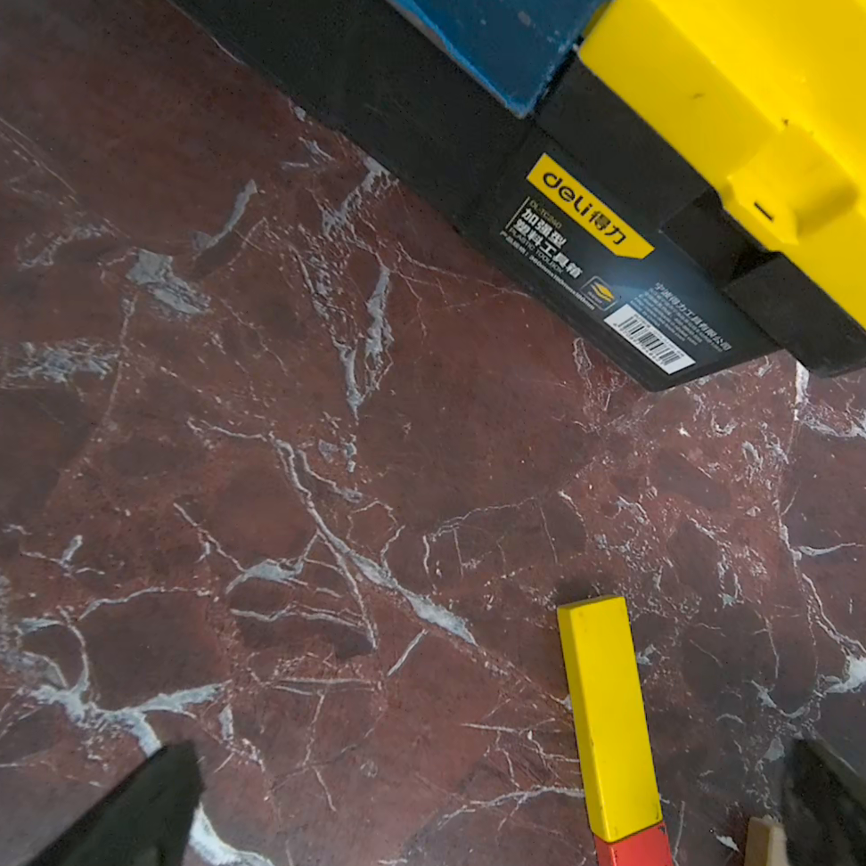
Question: gripper pushed 29 centimetres where it points... still short of the yellow bar at (603,720)?
Answer: no

Question: right shift needed to reach the yellow bar at (603,720)?
Answer: yes

